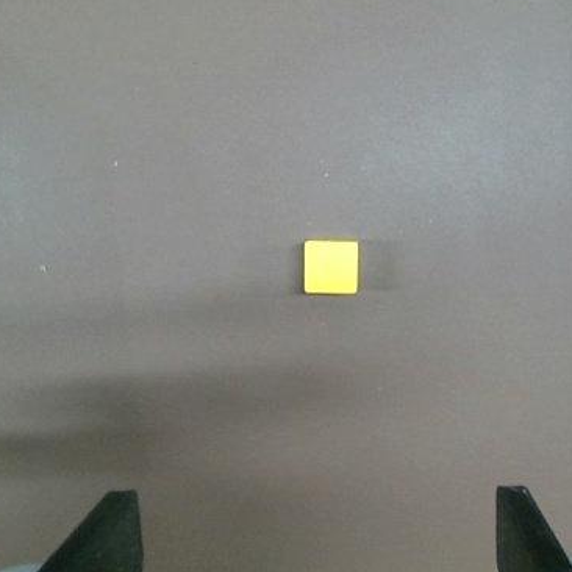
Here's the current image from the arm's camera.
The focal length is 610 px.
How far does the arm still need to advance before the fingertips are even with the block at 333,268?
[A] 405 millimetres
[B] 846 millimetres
A
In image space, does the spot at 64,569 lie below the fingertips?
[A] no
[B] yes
B
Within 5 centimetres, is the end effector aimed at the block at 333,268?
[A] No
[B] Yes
B
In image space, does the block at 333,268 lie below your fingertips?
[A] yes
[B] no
B
